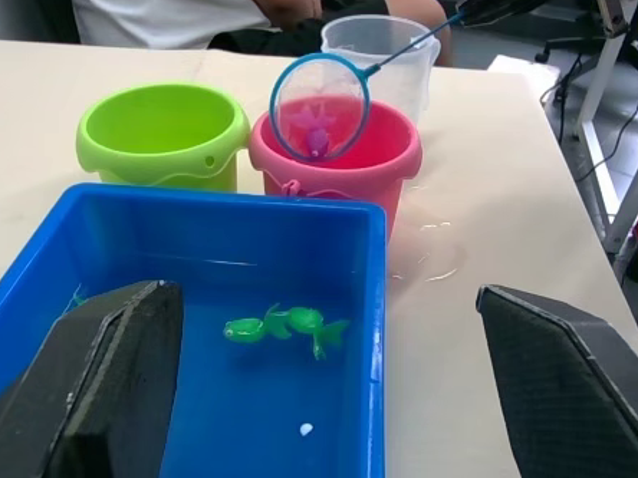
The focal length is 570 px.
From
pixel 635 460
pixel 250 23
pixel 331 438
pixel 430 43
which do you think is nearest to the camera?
pixel 635 460

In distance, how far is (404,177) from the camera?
37.2cm

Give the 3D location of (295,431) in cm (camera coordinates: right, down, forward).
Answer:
(-1.2, 9.9, 28.7)

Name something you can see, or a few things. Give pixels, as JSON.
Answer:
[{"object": "lime green bucket", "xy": [160, 135]}]

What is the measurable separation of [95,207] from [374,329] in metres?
0.20

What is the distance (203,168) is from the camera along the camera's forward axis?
368 mm

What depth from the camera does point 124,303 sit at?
0.251ft

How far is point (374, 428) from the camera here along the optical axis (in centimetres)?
22.0

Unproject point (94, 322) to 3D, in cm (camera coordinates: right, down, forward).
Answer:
(-2.8, 1.0, 7.0)

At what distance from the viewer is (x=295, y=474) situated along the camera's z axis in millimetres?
268

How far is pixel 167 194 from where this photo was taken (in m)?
0.35

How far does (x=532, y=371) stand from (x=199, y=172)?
314 mm

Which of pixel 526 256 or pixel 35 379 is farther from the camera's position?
pixel 526 256

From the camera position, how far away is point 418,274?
0.41 metres

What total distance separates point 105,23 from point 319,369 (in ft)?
2.97

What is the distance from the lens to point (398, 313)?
1.245ft

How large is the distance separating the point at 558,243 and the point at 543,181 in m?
0.10
